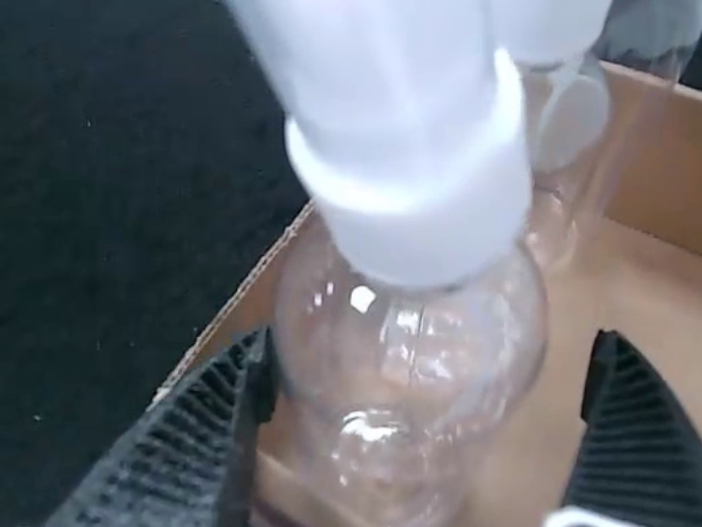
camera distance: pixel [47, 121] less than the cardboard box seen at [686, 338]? no
